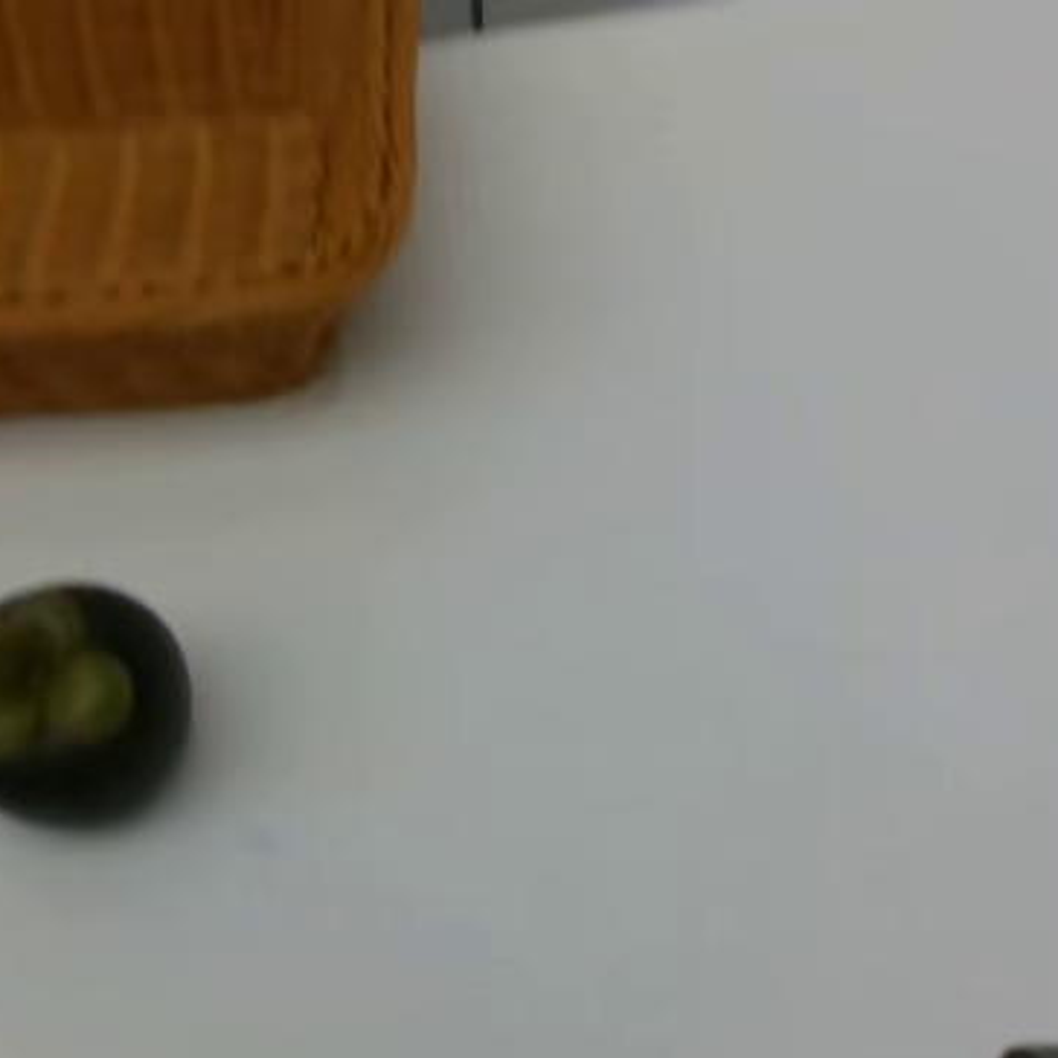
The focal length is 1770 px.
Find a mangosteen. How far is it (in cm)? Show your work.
Pixel: (56, 684)
Edge pixels: (32, 595), (92, 819)
Size in the image = √((92 - 32)² + (819 - 595)²) = 232 px
Real size ≈ 5.4 cm
Distance from the camera = focal length × real size / size in the image = 1770 × 5.4 / 232 = 41.2 cm
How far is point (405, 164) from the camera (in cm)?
49.4
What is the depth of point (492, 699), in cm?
44.7
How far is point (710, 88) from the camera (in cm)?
59.4
